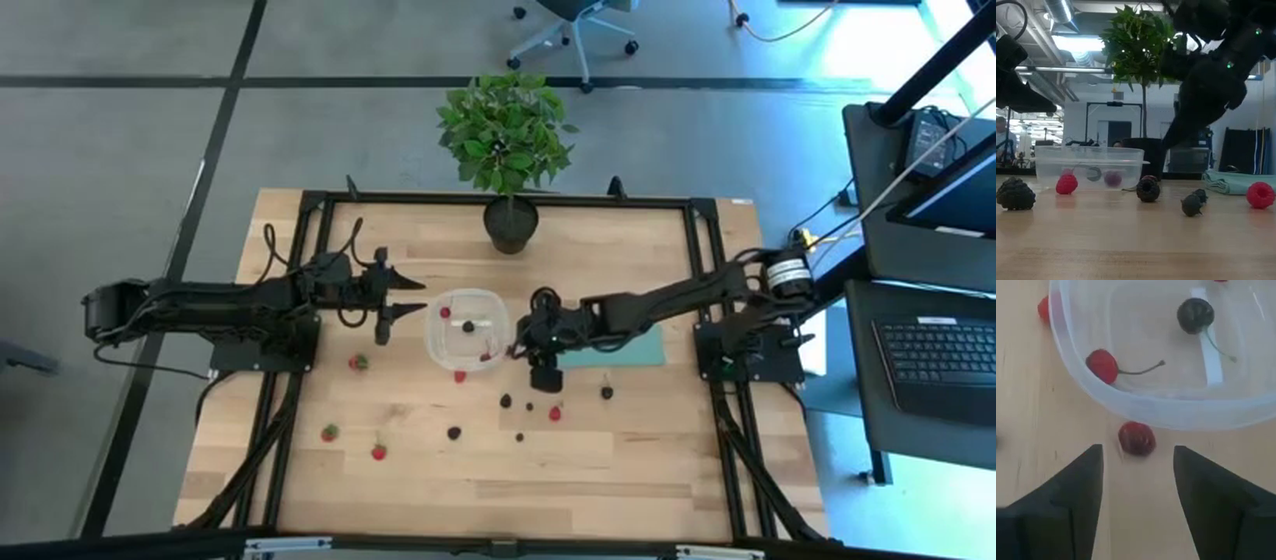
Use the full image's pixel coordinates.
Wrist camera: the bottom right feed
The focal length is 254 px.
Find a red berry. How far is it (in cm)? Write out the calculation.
Location: (1137, 438)
Endpoints: (1119, 438), (1155, 438)
Span in the image = 1155 - 1119 = 36 px
Real span ≈ 2.3 cm
Depth = focal length × real span / span in the image = 254 × 2.3 / 36 = 16.2 cm
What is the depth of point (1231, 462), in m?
0.170
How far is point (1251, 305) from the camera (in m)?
0.203
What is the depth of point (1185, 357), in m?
0.190
